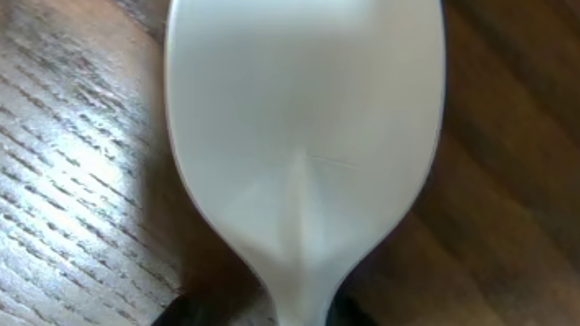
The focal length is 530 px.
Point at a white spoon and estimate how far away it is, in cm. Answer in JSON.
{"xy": [307, 27], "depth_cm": 7.5}
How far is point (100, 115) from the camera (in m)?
0.085
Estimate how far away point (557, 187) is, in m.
0.089
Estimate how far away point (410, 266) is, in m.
0.093
